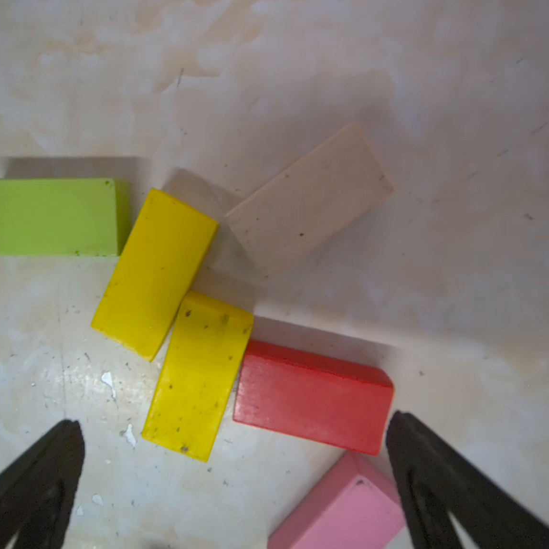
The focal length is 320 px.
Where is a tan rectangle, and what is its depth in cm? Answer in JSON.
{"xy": [308, 198], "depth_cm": 12.8}
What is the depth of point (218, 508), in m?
0.156
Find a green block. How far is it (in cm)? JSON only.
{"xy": [49, 217], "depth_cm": 13.2}
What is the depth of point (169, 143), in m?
0.141
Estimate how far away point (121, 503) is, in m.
0.158
